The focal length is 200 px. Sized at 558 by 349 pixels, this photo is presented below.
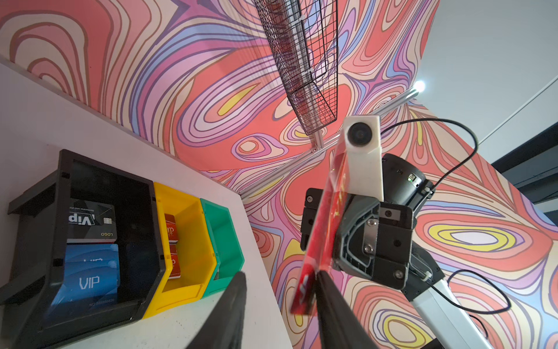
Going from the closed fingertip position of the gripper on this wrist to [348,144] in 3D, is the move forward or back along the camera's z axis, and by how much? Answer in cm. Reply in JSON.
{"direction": "forward", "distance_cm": 9.0}

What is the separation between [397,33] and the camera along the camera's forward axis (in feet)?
2.126

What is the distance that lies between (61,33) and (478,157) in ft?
3.918

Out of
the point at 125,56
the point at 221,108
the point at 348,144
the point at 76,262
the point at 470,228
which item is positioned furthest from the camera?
the point at 470,228

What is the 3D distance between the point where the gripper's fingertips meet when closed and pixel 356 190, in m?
0.142

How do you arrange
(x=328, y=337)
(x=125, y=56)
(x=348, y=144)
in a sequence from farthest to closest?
(x=125, y=56) → (x=348, y=144) → (x=328, y=337)

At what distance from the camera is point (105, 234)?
27.7cm

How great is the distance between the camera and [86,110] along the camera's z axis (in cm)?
39.6

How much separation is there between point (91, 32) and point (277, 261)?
83.0 cm

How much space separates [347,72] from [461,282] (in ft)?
2.472

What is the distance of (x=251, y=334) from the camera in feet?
1.644

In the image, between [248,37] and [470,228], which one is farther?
[470,228]

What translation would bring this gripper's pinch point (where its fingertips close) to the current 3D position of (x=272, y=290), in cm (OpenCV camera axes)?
(-3.0, 37.1, 64.3)

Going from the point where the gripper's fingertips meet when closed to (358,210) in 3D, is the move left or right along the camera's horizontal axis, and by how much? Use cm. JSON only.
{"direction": "right", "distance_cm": 6.2}

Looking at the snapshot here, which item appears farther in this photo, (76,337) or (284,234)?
(284,234)

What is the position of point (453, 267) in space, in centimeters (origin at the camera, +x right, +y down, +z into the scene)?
(58.0, 30.2, 65.4)

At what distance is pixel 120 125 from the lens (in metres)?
0.467

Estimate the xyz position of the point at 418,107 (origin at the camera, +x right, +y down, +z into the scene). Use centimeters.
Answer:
(62.6, -27.3, 88.7)

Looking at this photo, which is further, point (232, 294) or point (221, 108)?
point (221, 108)

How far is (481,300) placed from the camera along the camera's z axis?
608mm

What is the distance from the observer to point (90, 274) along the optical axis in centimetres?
24.0

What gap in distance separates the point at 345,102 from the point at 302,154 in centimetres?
29.4

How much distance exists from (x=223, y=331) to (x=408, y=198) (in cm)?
26.1

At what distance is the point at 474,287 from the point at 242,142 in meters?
0.887

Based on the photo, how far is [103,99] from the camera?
412mm

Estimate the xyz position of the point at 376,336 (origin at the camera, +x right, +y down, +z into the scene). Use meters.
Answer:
(0.324, 0.521, 0.656)

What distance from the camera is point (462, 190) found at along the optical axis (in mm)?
718
